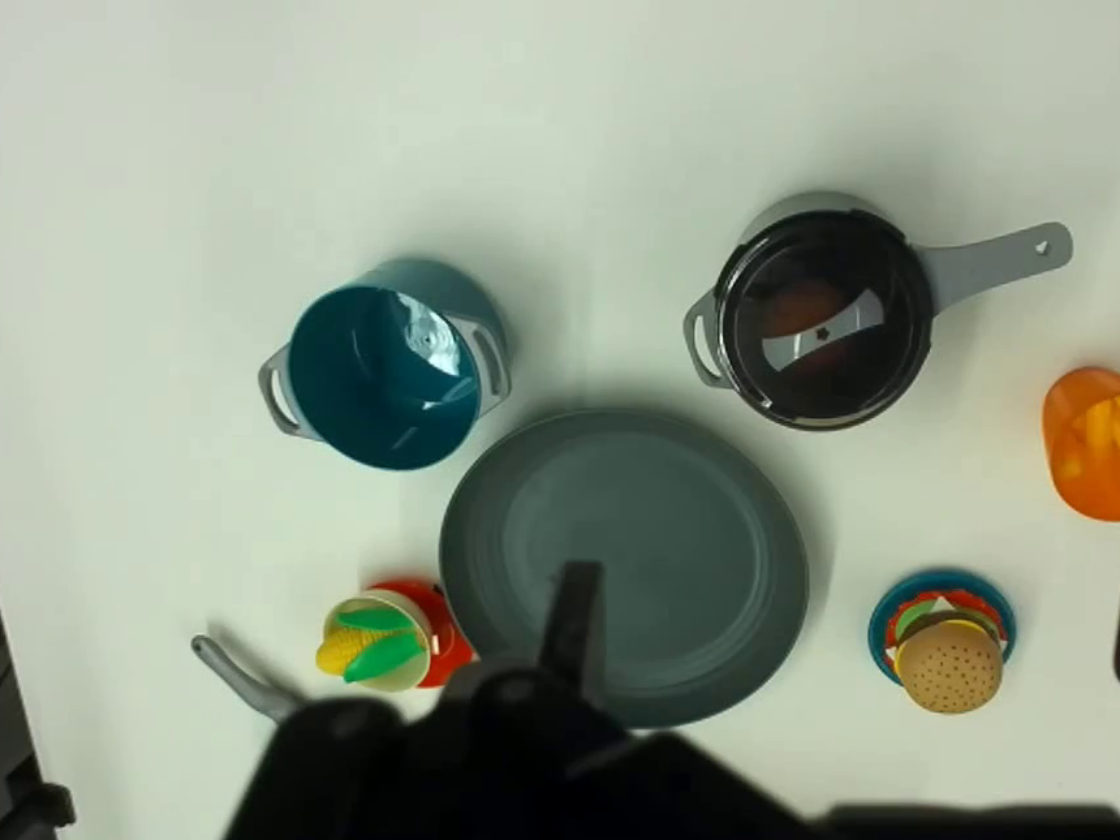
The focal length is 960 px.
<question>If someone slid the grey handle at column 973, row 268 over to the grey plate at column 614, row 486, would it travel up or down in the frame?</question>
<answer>down</answer>
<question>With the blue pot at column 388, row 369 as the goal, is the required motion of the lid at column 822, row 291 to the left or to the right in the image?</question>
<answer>left</answer>
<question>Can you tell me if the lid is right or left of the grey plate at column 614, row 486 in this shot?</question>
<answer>right</answer>
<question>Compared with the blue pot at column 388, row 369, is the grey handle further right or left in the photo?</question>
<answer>right</answer>
